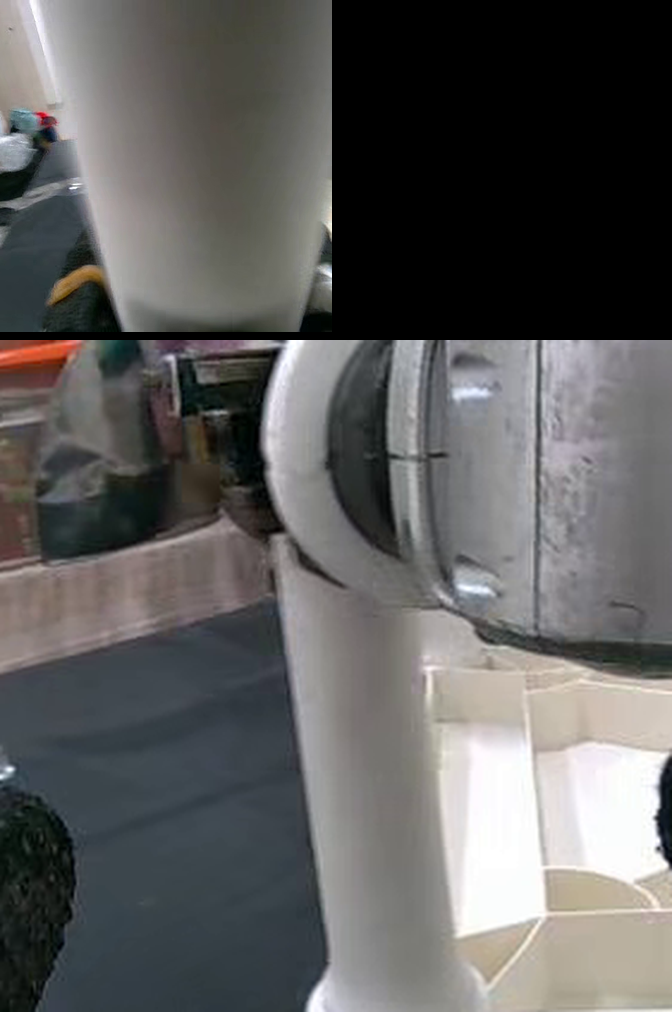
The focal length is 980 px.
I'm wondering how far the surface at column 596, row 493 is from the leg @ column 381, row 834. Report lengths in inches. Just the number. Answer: 5.5
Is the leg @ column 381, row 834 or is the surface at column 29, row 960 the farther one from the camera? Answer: leg @ column 381, row 834
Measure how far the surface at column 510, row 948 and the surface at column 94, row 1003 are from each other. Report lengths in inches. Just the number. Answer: 6.1
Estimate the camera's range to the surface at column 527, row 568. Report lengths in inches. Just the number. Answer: 5.4
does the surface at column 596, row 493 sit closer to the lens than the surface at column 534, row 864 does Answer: Yes
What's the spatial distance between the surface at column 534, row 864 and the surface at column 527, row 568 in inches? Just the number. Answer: 10.3
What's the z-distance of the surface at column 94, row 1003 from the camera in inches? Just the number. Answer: 13.8
